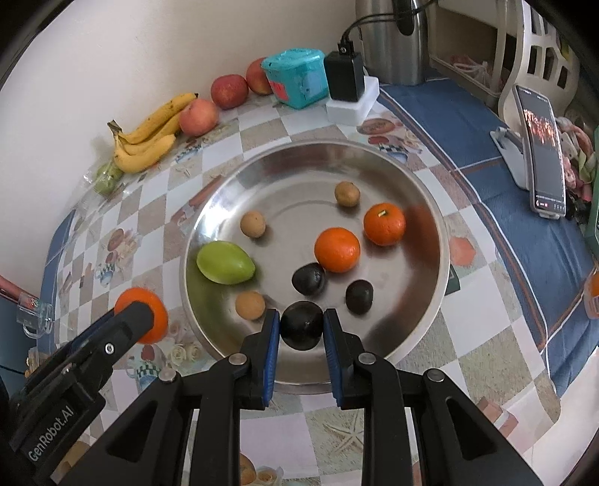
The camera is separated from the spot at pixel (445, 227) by 6.1 in.
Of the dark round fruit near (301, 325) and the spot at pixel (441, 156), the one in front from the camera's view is the dark round fruit near (301, 325).
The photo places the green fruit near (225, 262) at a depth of 7.5 in.
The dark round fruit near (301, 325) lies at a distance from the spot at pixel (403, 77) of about 17.0 in.
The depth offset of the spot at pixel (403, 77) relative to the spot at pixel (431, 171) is 2.7 in.
